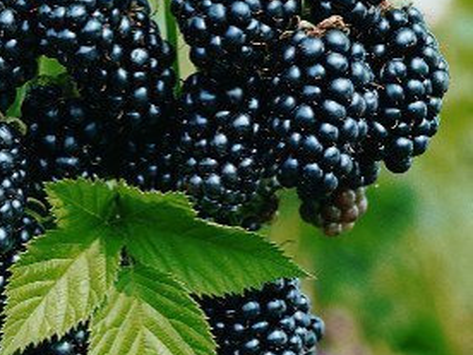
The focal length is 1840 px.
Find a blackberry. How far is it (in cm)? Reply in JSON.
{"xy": [319, 110], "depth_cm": 31.8}
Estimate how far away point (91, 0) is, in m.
0.319
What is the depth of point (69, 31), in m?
0.319
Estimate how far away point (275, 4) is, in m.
0.321
